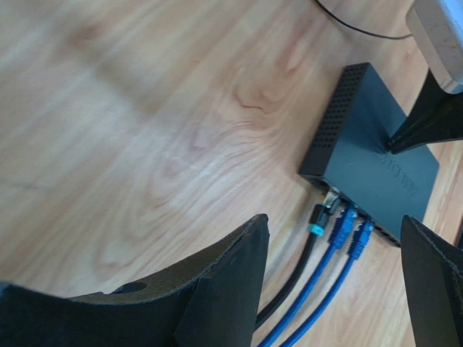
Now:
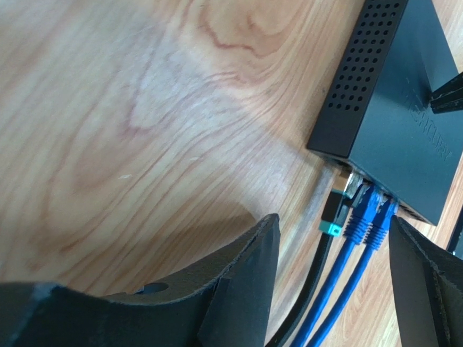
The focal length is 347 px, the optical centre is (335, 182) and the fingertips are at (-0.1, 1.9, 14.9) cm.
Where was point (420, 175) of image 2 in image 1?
[391, 203]
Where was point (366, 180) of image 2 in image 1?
[342, 198]
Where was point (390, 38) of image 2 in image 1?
[351, 103]
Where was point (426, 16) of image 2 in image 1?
[377, 91]
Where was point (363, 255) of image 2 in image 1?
[346, 264]
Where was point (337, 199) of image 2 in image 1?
[319, 209]
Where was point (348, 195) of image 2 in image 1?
[327, 205]
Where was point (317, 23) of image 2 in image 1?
[304, 95]
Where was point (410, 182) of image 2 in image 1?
[382, 207]
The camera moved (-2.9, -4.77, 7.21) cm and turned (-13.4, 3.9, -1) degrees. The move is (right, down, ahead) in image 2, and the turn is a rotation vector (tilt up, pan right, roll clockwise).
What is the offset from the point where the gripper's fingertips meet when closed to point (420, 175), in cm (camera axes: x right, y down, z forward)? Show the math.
In image 1: (391, 203)
Lens distortion: small
Without the rotation = (391, 203) rotated by (13.4, -3.9, 1) degrees = (368, 122)
Disparity in y = 122 − 175 = -53 px
Pixels from centre = 122 − 182 = -60 px
Depth = (focal length × move down − pixels from centre × move ahead) ÷ disparity = (347 × (-4.77) − (-60) × 7.21) ÷ (-53) = (-1655.19 − (-432.6)) ÷ (-53) = -1222.59 ÷ (-53) = 23.1 cm
Right of the camera = (x − centre x) × depth ÷ focal length = (420 − 335) × 23.1 ÷ 347 = 5.7 cm
Down from the camera = (y − centre y) × depth ÷ focal length = (175 − 182) × 23.1 ÷ 347 = -0.5 cm
From the fingertips = (right, down, depth) − fingertips = (5.7, -0.5, 23.1) − (-0.1, 1.9, 14.9) = (5.8, -2.4, 8.2) cm
Between the fingers? no
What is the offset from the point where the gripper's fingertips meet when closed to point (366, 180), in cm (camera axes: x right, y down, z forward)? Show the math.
In image 1: (342, 198)
Lens distortion: small
Without the rotation = (342, 198) rotated by (13.4, -3.9, 1) degrees = (319, 116)
Disparity in y = 116 − 180 = -64 px
Pixels from centre = 116 − 182 = -66 px
Depth = (focal length × move down − pixels from centre × move ahead) ÷ disparity = (347 × (-4.77) − (-66) × 7.21) ÷ (-64) = (-1655.19 − (-475.86)) ÷ (-64) = -1179.33 ÷ (-64) = 18.4 cm
Right of the camera = (x − centre x) × depth ÷ focal length = (366 − 335) × 18.4 ÷ 347 = 1.6 cm
Down from the camera = (y − centre y) × depth ÷ focal length = (180 − 182) × 18.4 ÷ 347 = -0.1 cm
From the fingertips = (right, down, depth) − fingertips = (1.6, -0.1, 18.4) − (-0.1, 1.9, 14.9) = (1.7, -2.0, 3.5) cm
Between the fingers? no
